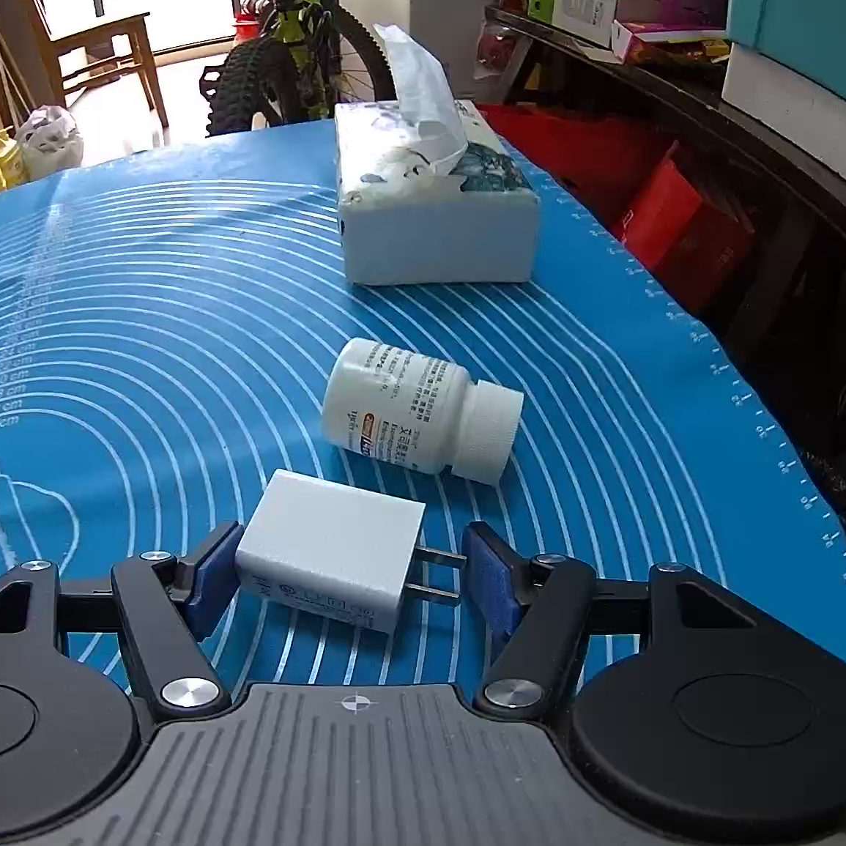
Q: Planning a pinch grasp on the white pill bottle located at (401,407): how wide is it?
A: 3 cm
Q: So how long's the white pill bottle located at (401,407)?
A: 6 cm
Q: What depth would a depth sensor at the camera report for the tissue box located at (413,225)?
A: 22 cm
